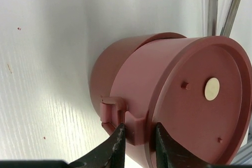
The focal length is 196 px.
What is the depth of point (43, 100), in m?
0.25
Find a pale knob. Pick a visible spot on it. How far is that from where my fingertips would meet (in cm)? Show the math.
Where the fingertips would meet: at (139, 127), depth ~ 14.9 cm
Pale knob: at (212, 88), depth ~ 17.6 cm
Forward = object depth - fingertip depth = 17.6 - 14.9 = 2.7 cm
Right of the fingertips ~ 6.5 cm
Down from the fingertips ~ -3.1 cm
Distance = sqrt(forward**2 + right**2 + down**2) = sqrt(2.7**2 + 6.5**2 + (-3.1)**2) = 7.7 cm
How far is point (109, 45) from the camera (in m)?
0.28
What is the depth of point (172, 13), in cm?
33.5
